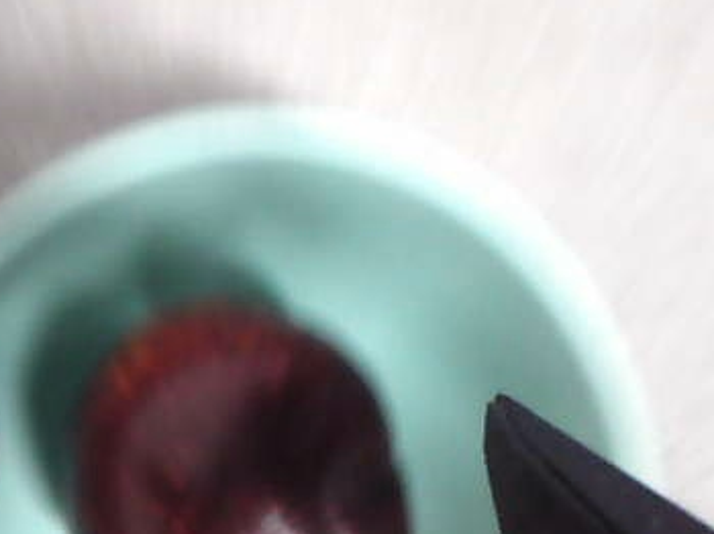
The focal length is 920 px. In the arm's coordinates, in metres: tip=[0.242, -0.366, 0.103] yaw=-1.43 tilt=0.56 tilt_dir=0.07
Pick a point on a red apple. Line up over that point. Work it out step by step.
Red apple: pixel (243, 528)
Spot straight below the gripper: (244, 423)
Gap right in the picture ≈ 0.000 m
Gap up in the picture ≈ -0.016 m
Picture right, in the arm's axes = (cos(yaw), sin(yaw)) = (cos(-1.43), sin(-1.43)) = (0.140, -0.990)
Picture up, in the arm's axes = (-sin(yaw), cos(yaw)) = (0.990, 0.140)
Move = gap right × picture right + gap up × picture up = 0.000 × (0.140, -0.990) + (-0.016) × (0.990, 0.140) = (-0.016, -0.002) m
Target = tip + move = (0.242, -0.366) + (-0.016, -0.002) = (0.226, -0.368) m
Distance to move = √((-0.016)² + (-0.002)²) = 0.016 m
Lined up before the move (within 0.02 m)? 0.016 < 0.02, so yes
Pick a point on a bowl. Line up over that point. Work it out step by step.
Bowl: pixel (325, 215)
Spot straight below the gripper: (244, 423)
Gap right in the picture ≈ 0.016 m
Gap up in the picture ≈ 0.037 m
Picture right, in the arm's axes = (cos(yaw), sin(yaw)) = (cos(-1.43), sin(-1.43)) = (0.140, -0.990)
Picture up, in the arm's axes = (-sin(yaw), cos(yaw)) = (0.990, 0.140)
Move = gap right × picture right + gap up × picture up = 0.016 × (0.140, -0.990) + 0.037 × (0.990, 0.140) = (0.039, -0.011) m
Target = tip + move = (0.242, -0.366) + (0.039, -0.011) = (0.281, -0.377) m
Distance to move = √(0.039² + (-0.011)²) = 0.041 m
Lined up before the move (within 0.02 m)? 0.041 ≥ 0.02, so no
